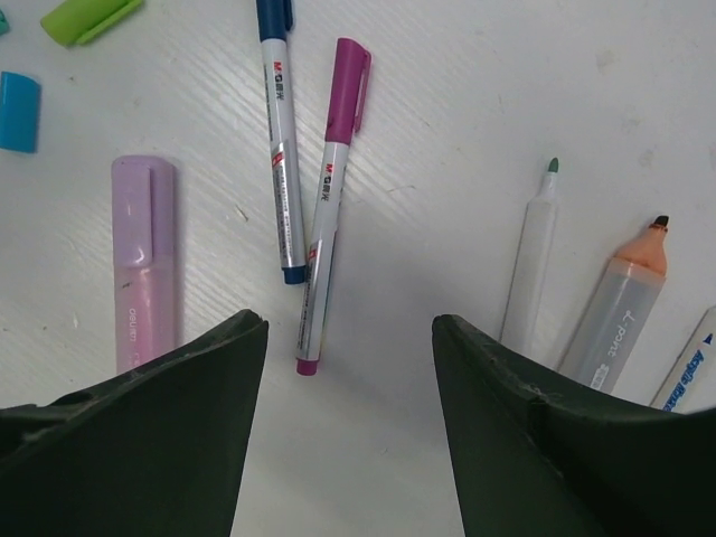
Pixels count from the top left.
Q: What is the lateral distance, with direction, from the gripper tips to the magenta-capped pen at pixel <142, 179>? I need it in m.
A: Left by 0.081 m.
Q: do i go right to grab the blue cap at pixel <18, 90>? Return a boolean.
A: False
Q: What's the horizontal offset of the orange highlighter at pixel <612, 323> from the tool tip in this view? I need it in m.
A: Right by 0.113 m.
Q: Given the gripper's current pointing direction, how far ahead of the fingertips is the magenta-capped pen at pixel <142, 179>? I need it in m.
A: 0.054 m.
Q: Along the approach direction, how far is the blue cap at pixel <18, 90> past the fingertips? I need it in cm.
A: 8.5 cm.
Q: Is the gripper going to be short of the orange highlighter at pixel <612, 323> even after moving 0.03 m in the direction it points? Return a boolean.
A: False
